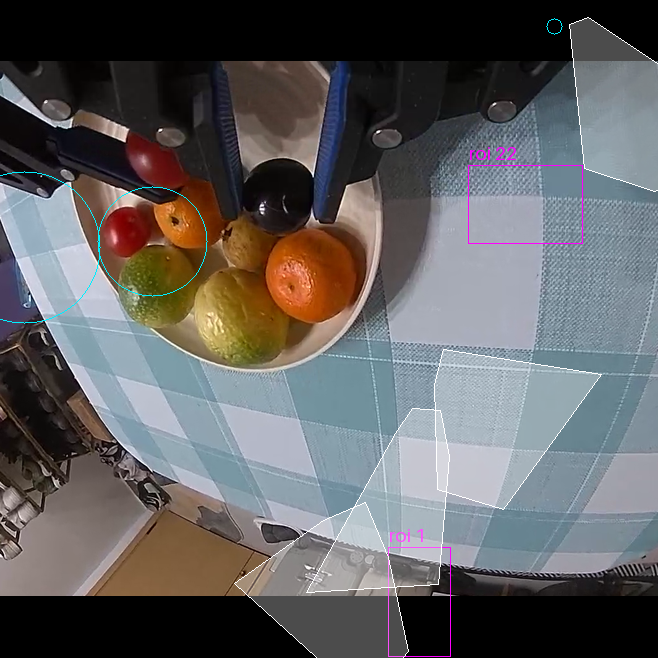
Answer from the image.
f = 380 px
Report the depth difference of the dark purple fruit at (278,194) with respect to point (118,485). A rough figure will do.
-206cm.
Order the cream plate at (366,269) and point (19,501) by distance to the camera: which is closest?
The cream plate at (366,269).
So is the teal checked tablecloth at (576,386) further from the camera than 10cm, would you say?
Yes.
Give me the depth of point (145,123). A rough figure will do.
6cm.
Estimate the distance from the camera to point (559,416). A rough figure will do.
20cm.
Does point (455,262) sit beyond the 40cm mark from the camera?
No.
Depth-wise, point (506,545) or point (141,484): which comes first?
Point (506,545).
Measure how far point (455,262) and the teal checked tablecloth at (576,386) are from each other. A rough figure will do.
11cm.
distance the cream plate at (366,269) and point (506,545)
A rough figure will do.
31cm.
